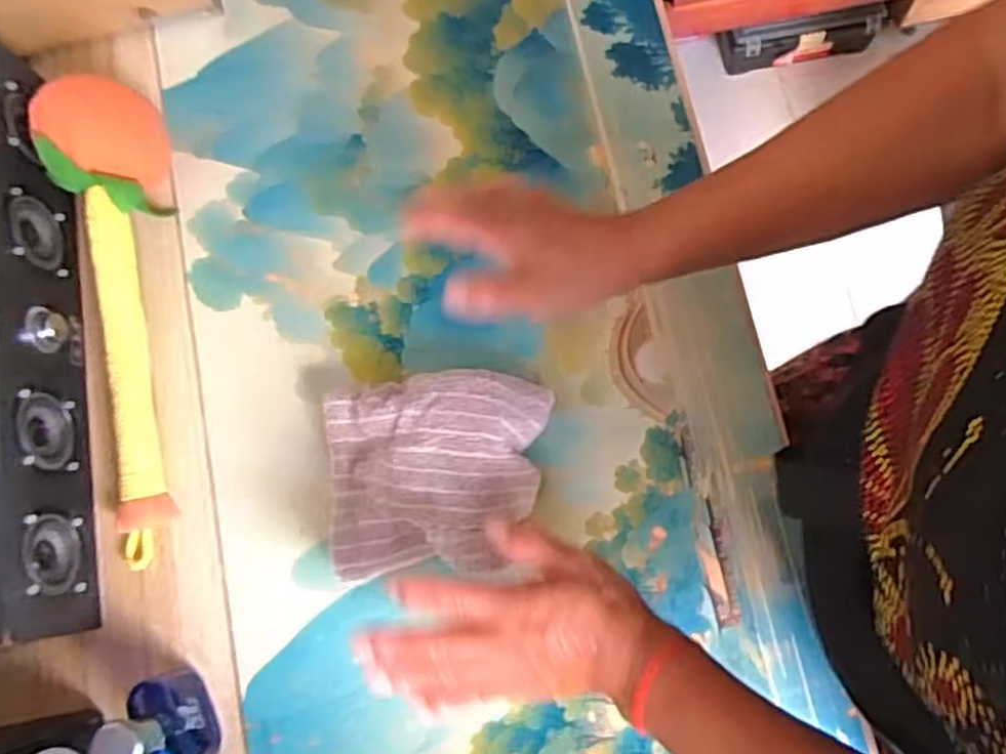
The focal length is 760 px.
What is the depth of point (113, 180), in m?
0.483
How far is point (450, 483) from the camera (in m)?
0.472
